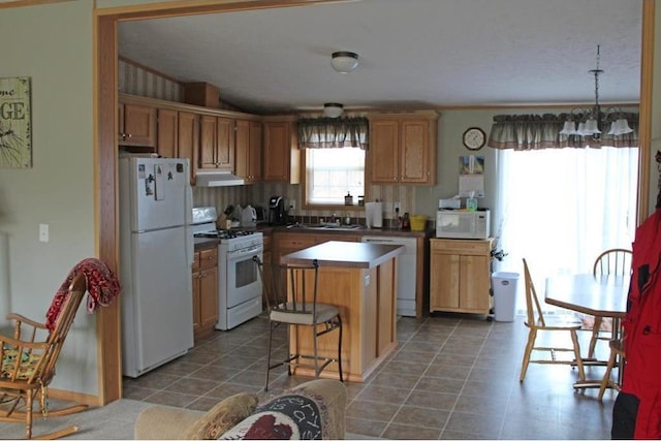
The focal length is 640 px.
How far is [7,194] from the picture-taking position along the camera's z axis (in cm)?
420

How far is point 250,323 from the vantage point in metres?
6.41

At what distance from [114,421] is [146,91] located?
125 inches

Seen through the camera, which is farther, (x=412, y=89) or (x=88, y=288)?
(x=412, y=89)

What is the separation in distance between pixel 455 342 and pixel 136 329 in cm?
281

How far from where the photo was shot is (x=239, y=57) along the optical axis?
5449 mm

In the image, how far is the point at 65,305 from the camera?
11.6 ft

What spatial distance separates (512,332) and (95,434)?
4.02m

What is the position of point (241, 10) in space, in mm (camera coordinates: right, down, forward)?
(-515, -1209, 3707)

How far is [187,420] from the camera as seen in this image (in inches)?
83.0

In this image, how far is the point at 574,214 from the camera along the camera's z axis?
22.4ft

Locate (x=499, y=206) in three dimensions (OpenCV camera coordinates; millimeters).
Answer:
(1859, -159, 7074)

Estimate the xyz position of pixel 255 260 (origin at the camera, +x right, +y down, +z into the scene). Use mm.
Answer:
(-570, 306, 4891)

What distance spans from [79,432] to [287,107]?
473 centimetres

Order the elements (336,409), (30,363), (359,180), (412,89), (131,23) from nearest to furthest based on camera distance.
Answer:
(336,409), (30,363), (131,23), (412,89), (359,180)

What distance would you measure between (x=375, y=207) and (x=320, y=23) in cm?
325

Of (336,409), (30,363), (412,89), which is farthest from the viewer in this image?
(412,89)

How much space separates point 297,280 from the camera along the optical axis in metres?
4.83

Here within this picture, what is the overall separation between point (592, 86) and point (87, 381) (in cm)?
483

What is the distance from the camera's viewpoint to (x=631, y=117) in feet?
21.1

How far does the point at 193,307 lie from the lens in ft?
18.6

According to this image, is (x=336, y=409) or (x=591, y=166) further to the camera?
(x=591, y=166)

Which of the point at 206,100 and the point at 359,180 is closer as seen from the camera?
the point at 206,100
